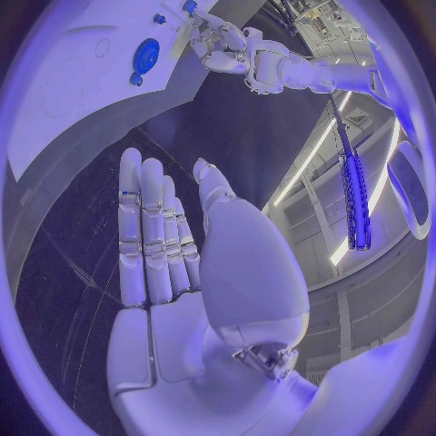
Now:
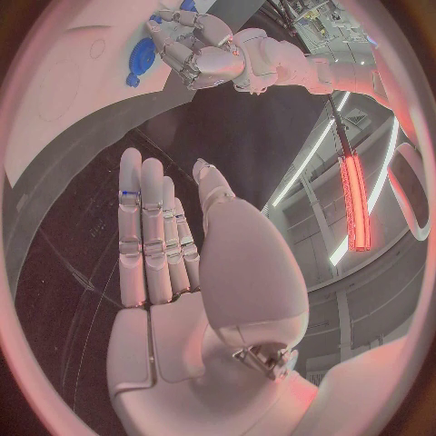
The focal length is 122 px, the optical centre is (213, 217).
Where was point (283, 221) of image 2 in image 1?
[284, 220]
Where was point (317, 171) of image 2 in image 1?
[318, 170]
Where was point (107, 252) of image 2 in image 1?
[109, 250]
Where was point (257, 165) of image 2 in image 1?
[258, 165]
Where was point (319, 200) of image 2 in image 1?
[320, 199]
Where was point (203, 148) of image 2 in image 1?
[203, 147]
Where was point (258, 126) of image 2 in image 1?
[259, 126]
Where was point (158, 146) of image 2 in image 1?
[160, 145]
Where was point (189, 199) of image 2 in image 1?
[189, 198]
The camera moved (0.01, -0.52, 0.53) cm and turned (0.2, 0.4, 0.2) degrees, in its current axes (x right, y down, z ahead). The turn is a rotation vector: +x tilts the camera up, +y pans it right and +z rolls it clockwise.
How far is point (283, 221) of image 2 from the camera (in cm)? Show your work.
In image 1: (284, 220)
Lens distortion: too large to triangulate
Depth by eye: about 256.3 cm
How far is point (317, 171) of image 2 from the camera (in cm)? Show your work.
In image 1: (318, 170)
Lens distortion: too large to triangulate
Depth by eye: about 197.6 cm
